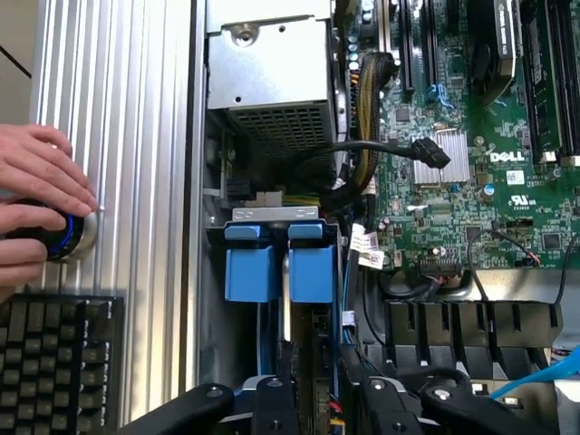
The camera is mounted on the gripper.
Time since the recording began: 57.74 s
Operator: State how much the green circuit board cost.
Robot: The photo can't tell me what the green circuit board cost.
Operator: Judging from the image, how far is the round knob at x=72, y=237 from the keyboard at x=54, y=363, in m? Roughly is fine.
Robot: ~0.12 m.
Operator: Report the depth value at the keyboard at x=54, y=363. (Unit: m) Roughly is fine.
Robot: ~0.32 m.
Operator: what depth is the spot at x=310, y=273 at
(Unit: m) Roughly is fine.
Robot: ~0.18 m.
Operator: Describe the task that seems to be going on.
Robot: Someone seems to be using a robot gripper to work on the inside of an open desktop computer.
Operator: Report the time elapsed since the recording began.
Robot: The time elapsed since the recording began is 57.74 s.
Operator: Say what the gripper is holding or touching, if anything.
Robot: The gripper reaches down near the blue plastic parts, but I can't tell for sure whether it is holding or touching anything.
